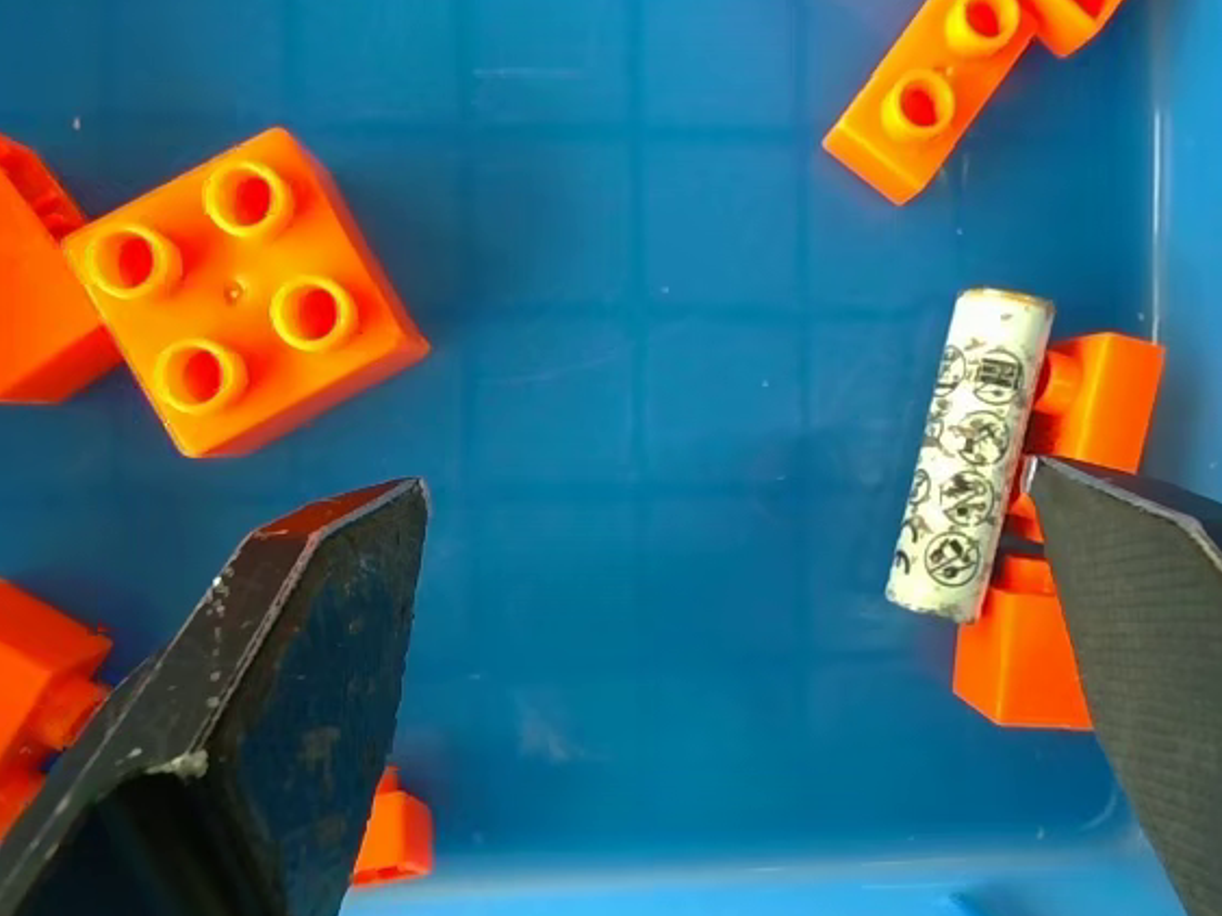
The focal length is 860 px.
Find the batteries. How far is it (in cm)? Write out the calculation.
Location: (962, 454)
Edge pixels: (931, 612), (1008, 291)
Size in pixels = √((1008 - 931)² + (612 - 291)²) = 330 px
Actual size ≈ 5.0 cm
Distance = focal length × actual size / size in pixels = 860 × 5.0 / 330 = 13.0 cm
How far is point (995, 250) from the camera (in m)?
0.141
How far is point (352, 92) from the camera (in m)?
0.133
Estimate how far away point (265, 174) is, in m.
0.109
